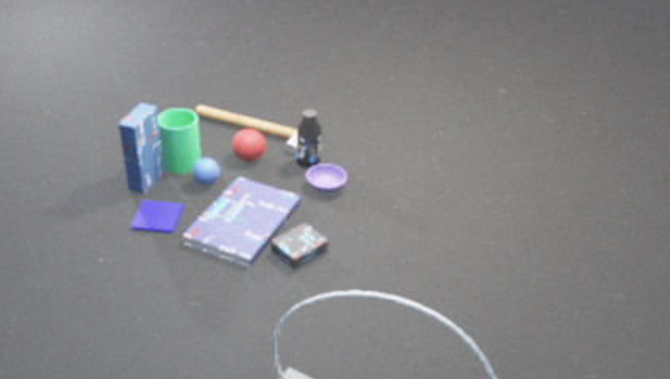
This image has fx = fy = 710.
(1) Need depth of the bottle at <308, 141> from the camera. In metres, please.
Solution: 1.53 m.
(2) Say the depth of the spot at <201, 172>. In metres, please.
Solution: 1.46 m.
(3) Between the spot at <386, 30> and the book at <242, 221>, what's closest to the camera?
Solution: The book at <242, 221>.
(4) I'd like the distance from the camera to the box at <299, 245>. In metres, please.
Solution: 1.32 m.
